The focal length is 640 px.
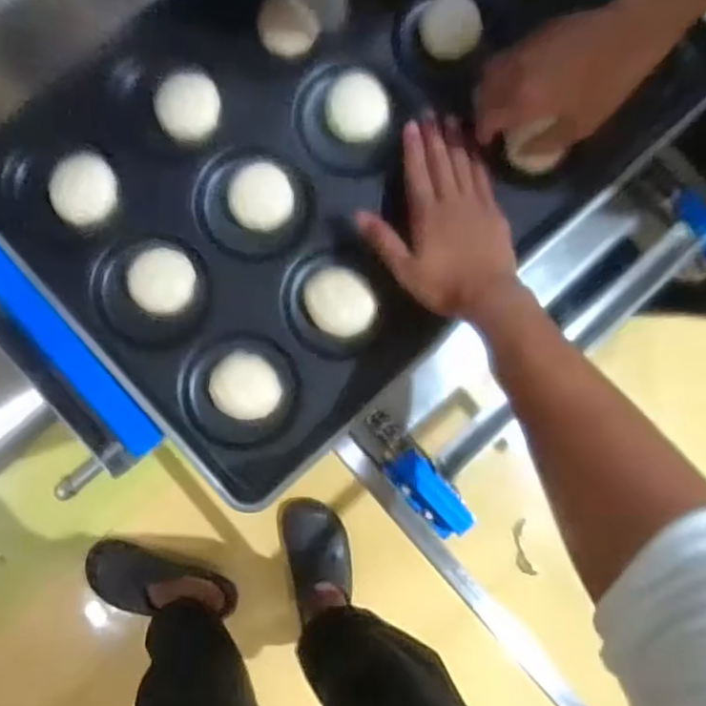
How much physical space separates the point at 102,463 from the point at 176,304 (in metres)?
0.145

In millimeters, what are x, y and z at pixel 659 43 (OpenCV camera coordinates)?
(221, -224, 470)

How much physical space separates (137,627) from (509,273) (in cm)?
109.6

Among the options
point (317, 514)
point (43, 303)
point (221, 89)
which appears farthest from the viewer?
point (317, 514)

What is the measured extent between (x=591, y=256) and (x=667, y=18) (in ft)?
0.784

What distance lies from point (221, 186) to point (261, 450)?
0.766 feet

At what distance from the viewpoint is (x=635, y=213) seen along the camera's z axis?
2.109 feet

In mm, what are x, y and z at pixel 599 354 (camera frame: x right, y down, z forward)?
(487, 1, 1307)

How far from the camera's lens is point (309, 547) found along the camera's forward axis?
1.206m

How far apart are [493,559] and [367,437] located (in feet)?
1.336

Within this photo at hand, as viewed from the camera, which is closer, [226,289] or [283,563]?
[226,289]

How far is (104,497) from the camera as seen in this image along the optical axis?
1.223 meters

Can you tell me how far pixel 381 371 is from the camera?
1.834ft

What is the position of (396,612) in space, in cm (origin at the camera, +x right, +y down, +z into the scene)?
(7.9, 48.8, 123.5)

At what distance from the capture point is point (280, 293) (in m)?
0.561

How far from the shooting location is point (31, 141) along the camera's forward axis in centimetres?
53.0

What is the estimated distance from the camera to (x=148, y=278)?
536mm

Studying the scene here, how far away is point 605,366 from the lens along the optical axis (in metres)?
1.301

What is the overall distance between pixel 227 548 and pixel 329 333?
81.7cm

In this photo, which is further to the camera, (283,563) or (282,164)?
(283,563)

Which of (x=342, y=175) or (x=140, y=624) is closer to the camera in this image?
(x=342, y=175)

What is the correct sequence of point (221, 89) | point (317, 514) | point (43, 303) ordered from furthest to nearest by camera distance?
1. point (317, 514)
2. point (221, 89)
3. point (43, 303)

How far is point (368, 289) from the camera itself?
0.562m
